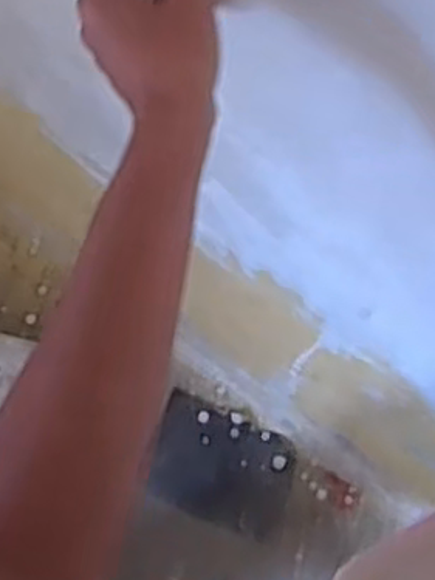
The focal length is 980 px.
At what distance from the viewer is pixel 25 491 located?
18.02 inches

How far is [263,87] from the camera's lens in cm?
72.9

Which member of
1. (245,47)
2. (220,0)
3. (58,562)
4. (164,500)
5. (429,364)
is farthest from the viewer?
(164,500)

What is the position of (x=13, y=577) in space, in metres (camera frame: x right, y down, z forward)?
(-0.089, 0.125, 0.449)

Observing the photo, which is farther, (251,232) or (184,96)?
(251,232)

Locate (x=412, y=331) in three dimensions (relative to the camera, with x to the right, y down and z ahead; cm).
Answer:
(18.3, 3.9, 92.7)

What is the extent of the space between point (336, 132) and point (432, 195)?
8.5 centimetres

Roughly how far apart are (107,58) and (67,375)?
0.174 m

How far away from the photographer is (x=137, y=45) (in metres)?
0.508

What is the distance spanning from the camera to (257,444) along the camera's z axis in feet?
5.111

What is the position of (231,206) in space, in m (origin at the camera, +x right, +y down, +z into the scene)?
(0.014, -0.080, 0.938)

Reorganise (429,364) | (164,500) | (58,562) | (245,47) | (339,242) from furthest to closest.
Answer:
1. (164,500)
2. (429,364)
3. (339,242)
4. (245,47)
5. (58,562)

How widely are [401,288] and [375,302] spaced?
0.212 feet

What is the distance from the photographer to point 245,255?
1032mm

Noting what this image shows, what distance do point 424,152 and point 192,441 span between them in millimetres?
951

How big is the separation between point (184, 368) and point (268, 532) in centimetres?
27.7

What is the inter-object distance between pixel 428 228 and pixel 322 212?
12.9 centimetres

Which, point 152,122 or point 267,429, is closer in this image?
point 152,122

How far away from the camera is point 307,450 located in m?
1.563

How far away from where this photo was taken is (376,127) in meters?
0.679

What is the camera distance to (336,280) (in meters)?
0.928

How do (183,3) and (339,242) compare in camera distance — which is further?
(339,242)

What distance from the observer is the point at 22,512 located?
456mm
